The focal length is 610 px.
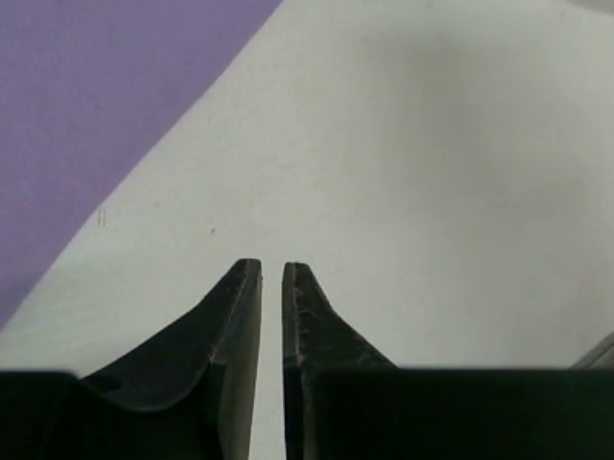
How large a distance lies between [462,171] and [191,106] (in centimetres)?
21.4

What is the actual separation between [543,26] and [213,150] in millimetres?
356

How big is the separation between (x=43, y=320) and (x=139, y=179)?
6.7 cm

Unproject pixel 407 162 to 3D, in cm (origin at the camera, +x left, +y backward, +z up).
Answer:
(-6.1, -37.0, 4.2)

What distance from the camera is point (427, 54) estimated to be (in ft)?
1.27

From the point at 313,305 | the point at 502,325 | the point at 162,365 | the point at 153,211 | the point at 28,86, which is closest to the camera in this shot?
the point at 162,365

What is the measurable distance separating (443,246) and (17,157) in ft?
0.87

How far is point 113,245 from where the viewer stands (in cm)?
24.0

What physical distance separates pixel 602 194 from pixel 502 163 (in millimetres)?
183

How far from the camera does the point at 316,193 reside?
31.7cm

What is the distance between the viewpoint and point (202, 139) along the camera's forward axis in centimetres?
27.0

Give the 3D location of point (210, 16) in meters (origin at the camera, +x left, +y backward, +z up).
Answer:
(0.044, -0.272, 0.098)

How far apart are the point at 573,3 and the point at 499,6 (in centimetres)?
13.6

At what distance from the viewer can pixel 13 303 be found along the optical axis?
214mm

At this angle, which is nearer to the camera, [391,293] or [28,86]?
[28,86]

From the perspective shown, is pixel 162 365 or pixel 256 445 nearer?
pixel 162 365

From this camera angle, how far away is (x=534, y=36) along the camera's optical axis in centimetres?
48.9

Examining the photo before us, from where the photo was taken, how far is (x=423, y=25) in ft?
1.27

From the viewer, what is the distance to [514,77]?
465 mm

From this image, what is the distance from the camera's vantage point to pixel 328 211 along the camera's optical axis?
32.3 cm

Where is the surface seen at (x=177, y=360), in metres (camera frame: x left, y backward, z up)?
(0.018, -0.085, -0.018)

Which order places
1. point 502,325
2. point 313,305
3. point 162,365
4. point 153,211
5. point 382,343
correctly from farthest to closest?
1. point 502,325
2. point 382,343
3. point 153,211
4. point 313,305
5. point 162,365

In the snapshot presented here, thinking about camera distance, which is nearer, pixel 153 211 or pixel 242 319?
pixel 242 319
